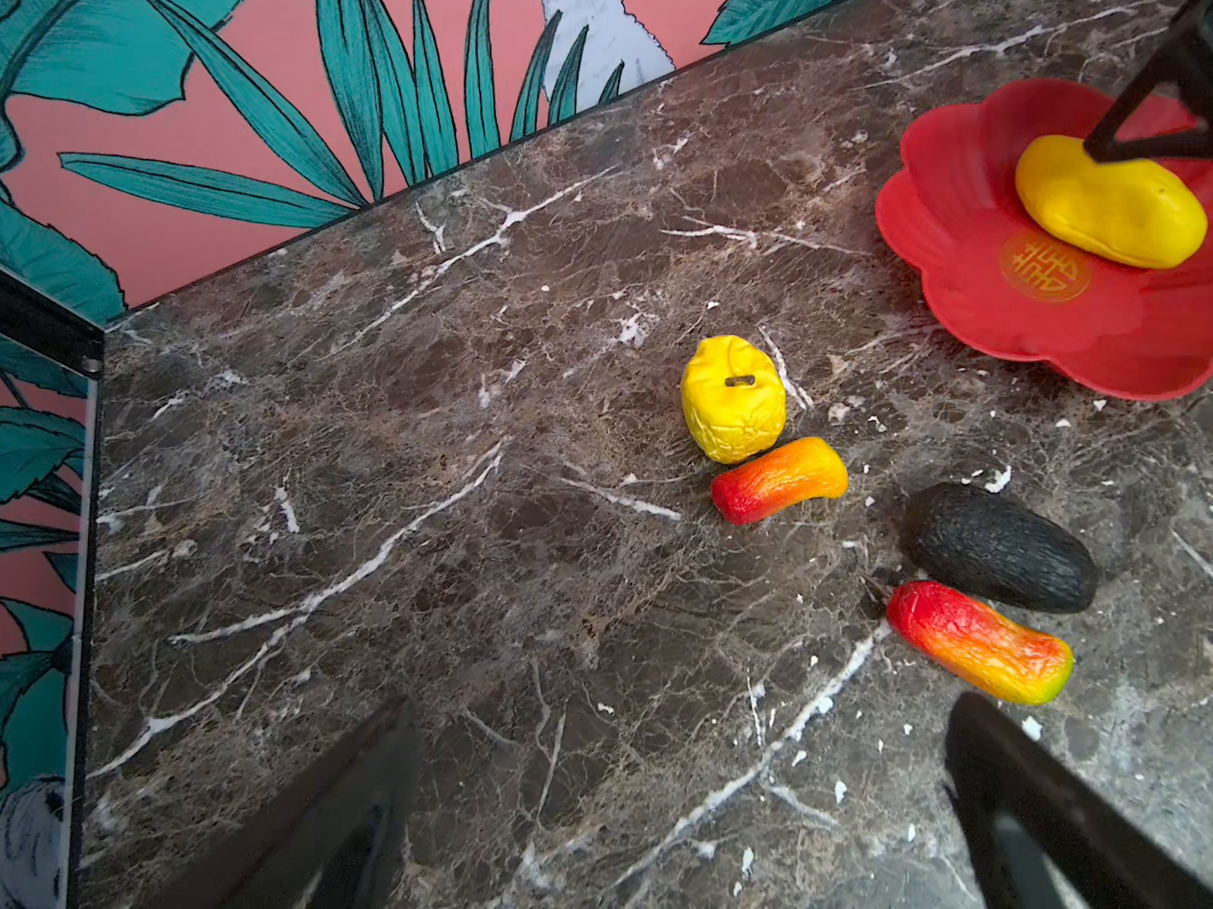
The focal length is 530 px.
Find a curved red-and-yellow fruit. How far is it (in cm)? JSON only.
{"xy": [1009, 660], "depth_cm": 25.9}
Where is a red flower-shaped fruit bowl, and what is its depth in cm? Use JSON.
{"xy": [1136, 330], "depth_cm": 36.0}
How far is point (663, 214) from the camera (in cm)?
45.3
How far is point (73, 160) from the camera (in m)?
0.404
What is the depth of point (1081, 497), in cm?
31.8
